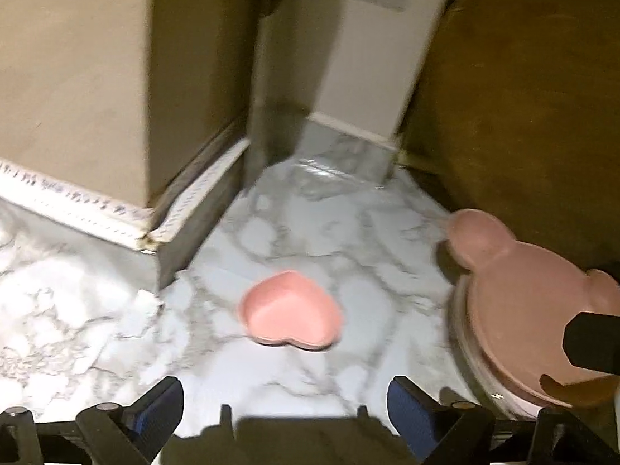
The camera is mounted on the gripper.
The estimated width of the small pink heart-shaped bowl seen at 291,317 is 8 centimetres.
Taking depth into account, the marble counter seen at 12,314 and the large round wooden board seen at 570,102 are 52 centimetres apart.
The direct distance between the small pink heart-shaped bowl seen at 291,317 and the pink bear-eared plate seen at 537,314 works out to 24 centimetres.
